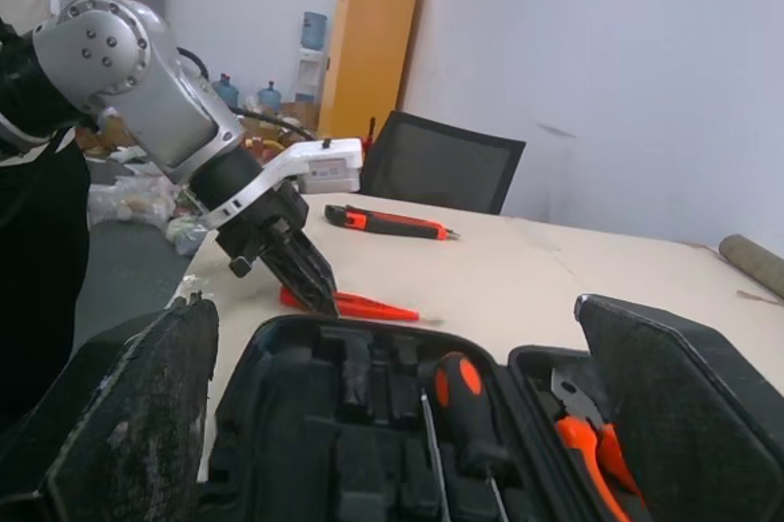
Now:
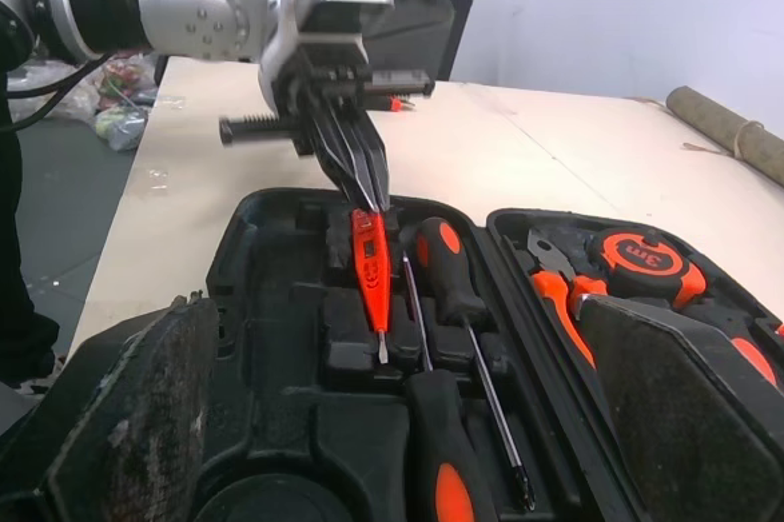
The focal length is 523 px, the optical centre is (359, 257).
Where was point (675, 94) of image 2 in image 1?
[727, 241]
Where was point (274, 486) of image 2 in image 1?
out of view
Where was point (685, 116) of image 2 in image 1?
[740, 265]
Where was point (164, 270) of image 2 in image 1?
hidden
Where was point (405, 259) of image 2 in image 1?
[423, 397]
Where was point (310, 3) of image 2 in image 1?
moved
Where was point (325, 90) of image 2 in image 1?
moved
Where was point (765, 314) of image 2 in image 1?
out of view
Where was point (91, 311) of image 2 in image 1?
hidden
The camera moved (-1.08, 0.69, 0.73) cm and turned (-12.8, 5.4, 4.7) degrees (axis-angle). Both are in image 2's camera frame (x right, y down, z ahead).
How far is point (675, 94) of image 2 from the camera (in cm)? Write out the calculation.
In image 1: (727, 241)
Lens distortion: too large to triangulate
Depth ≈ 72.9 cm
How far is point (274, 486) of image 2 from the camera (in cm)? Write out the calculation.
In image 1: out of view, so can't triangulate
Depth ≈ 16.5 cm
